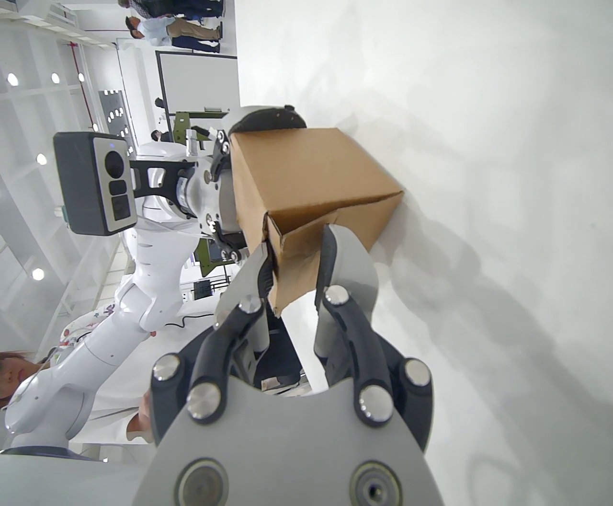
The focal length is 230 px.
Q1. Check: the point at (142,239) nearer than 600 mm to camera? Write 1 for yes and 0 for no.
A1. 1

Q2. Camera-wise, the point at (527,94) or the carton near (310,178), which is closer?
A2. The point at (527,94).

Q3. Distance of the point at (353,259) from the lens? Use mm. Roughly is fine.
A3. 94 mm.

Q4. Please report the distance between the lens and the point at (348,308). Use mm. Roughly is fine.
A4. 79 mm.

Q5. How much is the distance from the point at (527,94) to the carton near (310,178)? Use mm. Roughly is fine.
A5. 94 mm.

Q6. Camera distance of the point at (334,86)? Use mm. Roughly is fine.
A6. 175 mm.

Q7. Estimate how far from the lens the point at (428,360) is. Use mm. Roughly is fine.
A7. 134 mm.

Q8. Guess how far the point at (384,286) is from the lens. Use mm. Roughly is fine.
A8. 164 mm.

